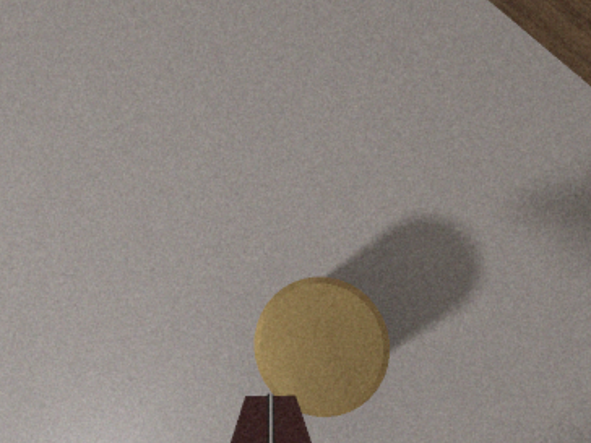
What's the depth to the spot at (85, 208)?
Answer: ~0.360m.
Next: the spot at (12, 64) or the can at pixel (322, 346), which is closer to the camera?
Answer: The can at pixel (322, 346).
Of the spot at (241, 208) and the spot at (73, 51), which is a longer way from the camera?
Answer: The spot at (73, 51).
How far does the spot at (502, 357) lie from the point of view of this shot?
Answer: ~0.307m.
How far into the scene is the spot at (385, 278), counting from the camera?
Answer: ~0.327m.
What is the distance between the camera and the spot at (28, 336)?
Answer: ~0.334m.
